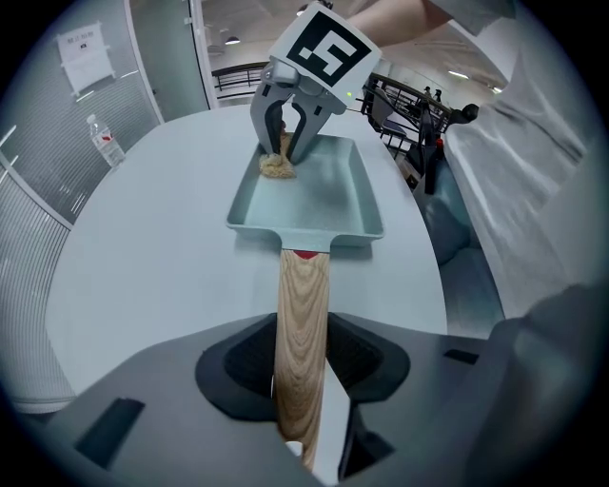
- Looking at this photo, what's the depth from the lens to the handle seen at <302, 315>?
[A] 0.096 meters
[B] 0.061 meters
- A
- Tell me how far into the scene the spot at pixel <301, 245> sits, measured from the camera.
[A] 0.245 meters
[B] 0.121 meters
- B
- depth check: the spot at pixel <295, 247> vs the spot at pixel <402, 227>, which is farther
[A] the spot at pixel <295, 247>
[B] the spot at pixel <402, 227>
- B
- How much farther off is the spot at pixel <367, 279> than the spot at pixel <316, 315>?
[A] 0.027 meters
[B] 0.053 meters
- B
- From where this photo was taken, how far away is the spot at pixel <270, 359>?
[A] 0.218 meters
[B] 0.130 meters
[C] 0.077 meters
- C
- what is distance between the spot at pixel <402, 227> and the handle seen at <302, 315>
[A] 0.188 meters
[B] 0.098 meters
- A
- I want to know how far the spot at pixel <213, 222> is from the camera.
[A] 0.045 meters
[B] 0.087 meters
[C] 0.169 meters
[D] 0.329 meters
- C
